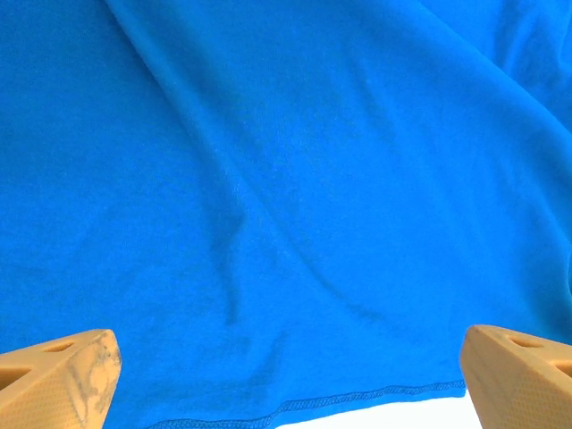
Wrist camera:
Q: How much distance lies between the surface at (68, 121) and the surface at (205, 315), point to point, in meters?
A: 0.113
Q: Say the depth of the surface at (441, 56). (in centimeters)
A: 20.0
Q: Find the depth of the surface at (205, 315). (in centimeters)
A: 18.7
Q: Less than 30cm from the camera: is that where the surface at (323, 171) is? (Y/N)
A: Y
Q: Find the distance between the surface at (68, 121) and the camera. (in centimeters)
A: 14.6
